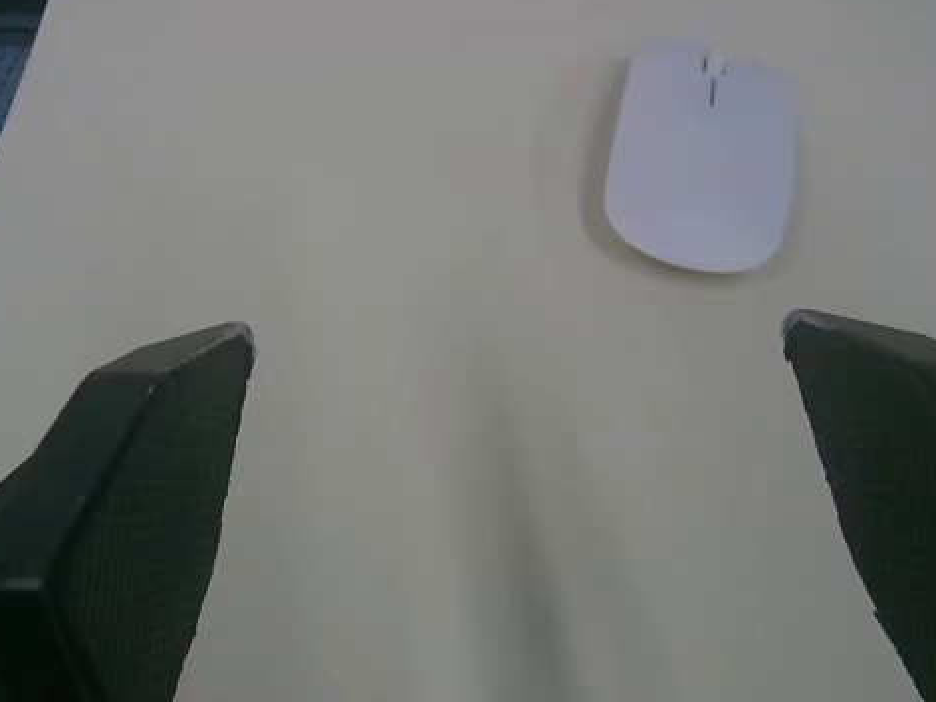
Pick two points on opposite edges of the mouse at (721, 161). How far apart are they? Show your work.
Real span ~ 5.8 cm
Opposite edges: (612, 140), (793, 176)
Apparent span = sqrt((793 - 612)**2 + (176 - 140)**2) = 185 px
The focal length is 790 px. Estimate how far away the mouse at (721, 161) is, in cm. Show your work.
Distance from the camera = focal length * real span / apparent span = 790 * 5.8 / 185 = 24.8 cm
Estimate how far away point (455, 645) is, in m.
0.153
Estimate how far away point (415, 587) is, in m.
0.161
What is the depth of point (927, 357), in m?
0.077
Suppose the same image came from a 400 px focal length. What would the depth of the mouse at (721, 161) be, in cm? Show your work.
Distance from the camera = focal length * real span / apparent span = 400 * 5.8 / 185 = 12.5 cm
